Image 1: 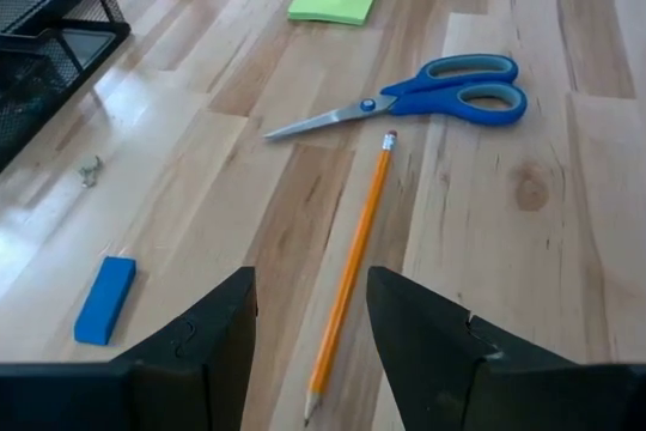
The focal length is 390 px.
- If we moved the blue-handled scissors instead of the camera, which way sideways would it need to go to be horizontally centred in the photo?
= left
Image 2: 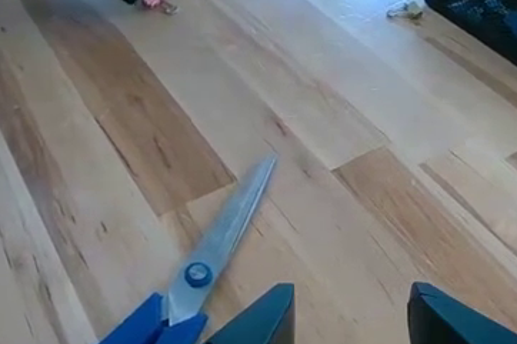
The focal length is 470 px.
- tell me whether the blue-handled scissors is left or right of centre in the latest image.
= left
